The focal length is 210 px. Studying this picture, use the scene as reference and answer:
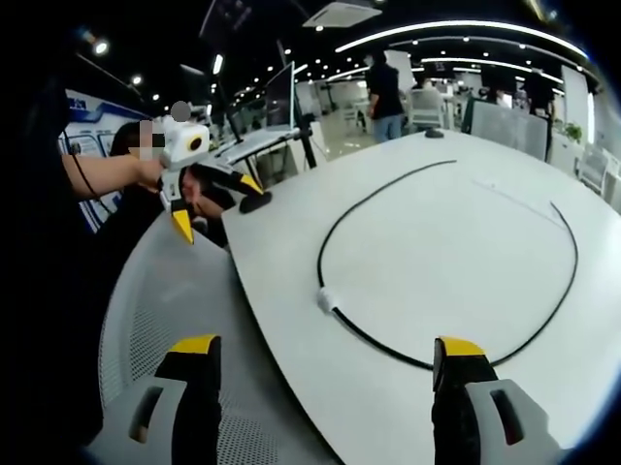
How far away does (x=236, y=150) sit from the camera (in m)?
0.649

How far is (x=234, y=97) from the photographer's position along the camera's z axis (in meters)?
3.896

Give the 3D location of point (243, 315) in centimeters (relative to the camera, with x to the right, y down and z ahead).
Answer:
(-12.2, 11.8, 29.5)

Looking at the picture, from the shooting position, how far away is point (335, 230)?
0.383m

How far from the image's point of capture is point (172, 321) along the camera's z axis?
19.2 cm

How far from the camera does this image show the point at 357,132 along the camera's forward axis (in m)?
4.155

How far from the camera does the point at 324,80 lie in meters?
4.322

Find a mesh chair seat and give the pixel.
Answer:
[146,319]

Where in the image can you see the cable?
[387, 351]

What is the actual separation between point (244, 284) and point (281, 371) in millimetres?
170

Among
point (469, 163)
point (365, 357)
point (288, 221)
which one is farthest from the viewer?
point (469, 163)

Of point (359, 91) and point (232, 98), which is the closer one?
point (232, 98)

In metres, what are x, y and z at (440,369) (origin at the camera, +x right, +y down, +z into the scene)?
(0.059, 0.063, 0.073)

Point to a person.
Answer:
(385,87)

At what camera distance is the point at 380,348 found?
196mm

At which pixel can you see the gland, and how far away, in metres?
(326, 299), 0.250 metres

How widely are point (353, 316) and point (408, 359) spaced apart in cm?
8.8

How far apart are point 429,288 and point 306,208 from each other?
0.324m

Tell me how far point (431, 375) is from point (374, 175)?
19.65 inches

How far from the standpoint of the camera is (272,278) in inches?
12.64

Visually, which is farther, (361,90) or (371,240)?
(361,90)
